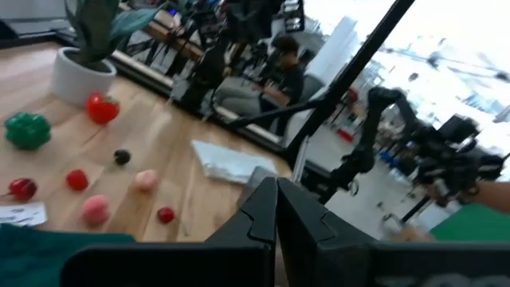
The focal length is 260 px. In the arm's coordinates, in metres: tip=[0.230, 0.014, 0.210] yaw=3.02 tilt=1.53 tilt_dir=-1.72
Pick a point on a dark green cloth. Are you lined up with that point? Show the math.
Dark green cloth: at (36, 250)
Spot straight below the gripper: below the image
Gap right in the image ≈ -0.118 m
Gap up in the image ≈ 0.086 m
Image right, in the arm's axes = (cos(yaw), sin(yaw)) = (cos(3.02), sin(3.02)) = (-0.993, 0.121)
Image up, in the arm's axes = (-sin(yaw), cos(yaw)) = (-0.121, -0.993)
Move = gap right · image right + gap up · image up = -0.118 · (-0.993, 0.121) + 0.086 · (-0.121, -0.993) = (0.107, -0.100) m
Target = tip + move = (0.230, 0.014) + (0.107, -0.100) = (0.337, -0.086) m
Length of the move = √(0.107² + (-0.100)²) = 0.146 m
Lined up (within 0.02 m)? 0.146 ≥ 0.02, so no
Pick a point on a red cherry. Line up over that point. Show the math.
Red cherry: at (21, 186)
Spot straight below the gripper: below the image
Gap right in the image ≈ -0.180 m
Gap up in the image ≈ 0.145 m
Image right, in the arm's axes = (cos(yaw), sin(yaw)) = (cos(3.02), sin(3.02)) = (-0.993, 0.121)
Image up, in the arm's axes = (-sin(yaw), cos(yaw)) = (-0.121, -0.993)
Move = gap right · image right + gap up · image up = -0.180 · (-0.993, 0.121) + 0.145 · (-0.121, -0.993) = (0.161, -0.166) m
Target = tip + move = (0.230, 0.014) + (0.161, -0.166) = (0.391, -0.152) m
Length of the move = √(0.161² + (-0.166)²) = 0.231 m
Lined up before the move (within 0.02 m)? 0.231 ≥ 0.02, so no
